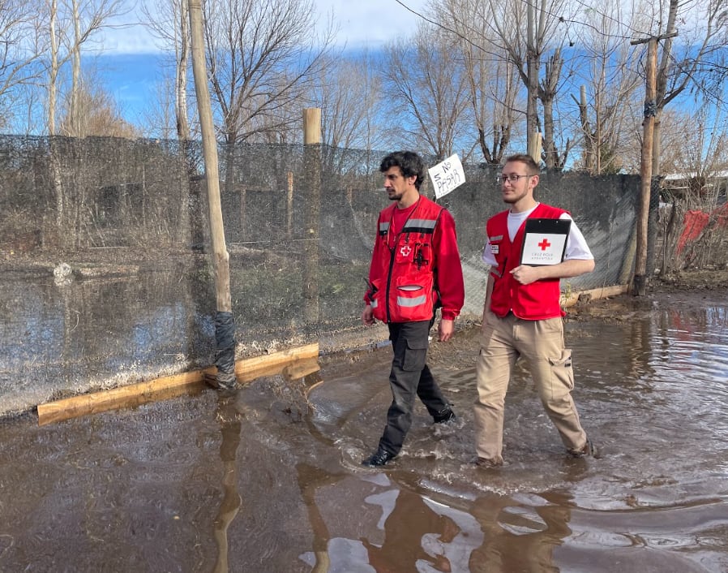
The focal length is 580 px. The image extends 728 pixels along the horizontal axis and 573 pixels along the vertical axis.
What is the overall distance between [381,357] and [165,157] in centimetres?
313

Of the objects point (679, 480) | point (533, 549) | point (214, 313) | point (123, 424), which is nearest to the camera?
point (533, 549)

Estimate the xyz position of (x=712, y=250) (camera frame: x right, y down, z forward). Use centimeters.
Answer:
(749, -78, 1258)

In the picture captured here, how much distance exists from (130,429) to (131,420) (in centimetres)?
18

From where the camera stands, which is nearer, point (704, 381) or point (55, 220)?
point (55, 220)

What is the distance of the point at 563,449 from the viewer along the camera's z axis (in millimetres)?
4016

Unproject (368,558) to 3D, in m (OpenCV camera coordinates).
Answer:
(0.02, 1.28, 2.76)

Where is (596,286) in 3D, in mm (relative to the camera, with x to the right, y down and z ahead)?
(4085, 7, 10281)

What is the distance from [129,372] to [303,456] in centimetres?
195

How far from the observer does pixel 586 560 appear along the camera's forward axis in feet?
8.92

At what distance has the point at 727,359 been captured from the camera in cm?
633

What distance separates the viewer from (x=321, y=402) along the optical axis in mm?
5117

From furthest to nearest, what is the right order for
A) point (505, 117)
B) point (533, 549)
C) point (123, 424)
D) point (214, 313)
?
point (505, 117), point (214, 313), point (123, 424), point (533, 549)

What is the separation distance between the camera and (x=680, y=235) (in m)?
11.9

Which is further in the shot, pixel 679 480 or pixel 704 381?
pixel 704 381

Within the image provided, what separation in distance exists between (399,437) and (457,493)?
54 cm

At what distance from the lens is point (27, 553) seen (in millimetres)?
2824

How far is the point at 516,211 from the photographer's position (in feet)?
11.8

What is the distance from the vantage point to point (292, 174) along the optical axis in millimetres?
5898

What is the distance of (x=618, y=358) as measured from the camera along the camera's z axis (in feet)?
21.4

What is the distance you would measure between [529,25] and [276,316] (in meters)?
10.6

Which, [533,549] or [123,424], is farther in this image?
[123,424]

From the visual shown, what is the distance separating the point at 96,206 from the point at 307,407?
236cm
